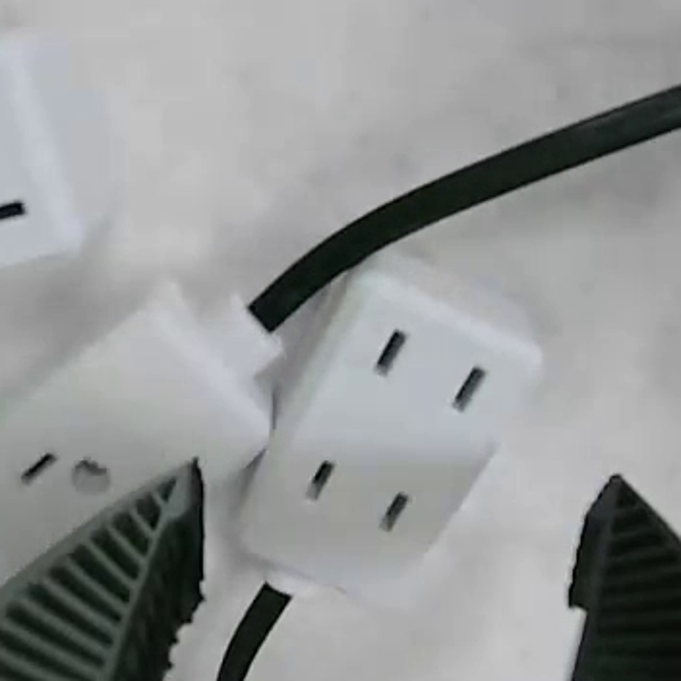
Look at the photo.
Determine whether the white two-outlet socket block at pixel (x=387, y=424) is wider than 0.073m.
no
